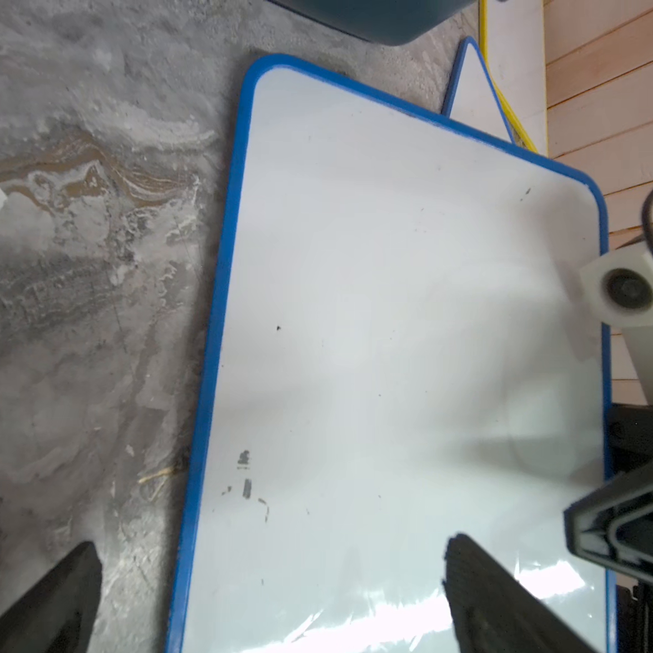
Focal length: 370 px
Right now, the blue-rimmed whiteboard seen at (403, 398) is 9.5cm from the gripper tips.
